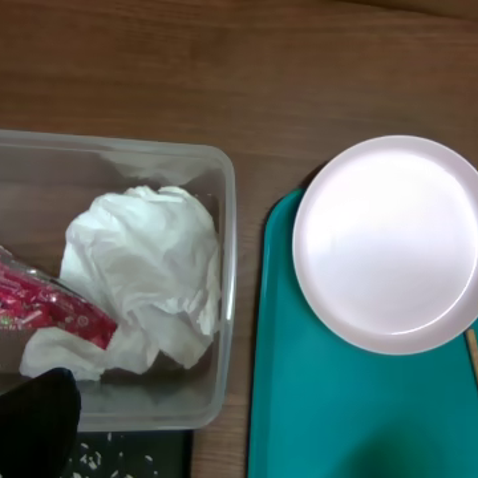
Straight-line distance, gripper fingertips to the white bowl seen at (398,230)?
A. 462 millimeters
B. 677 millimeters
C. 315 millimeters
D. 215 millimeters
Answer: C
How far should the end effector advance along its axis to be level with the red wrapper?
A. 120 millimeters
B. 202 millimeters
Answer: B
Which side would I find the red wrapper on relative to my fingers, left or right?
A. right
B. left
Answer: B
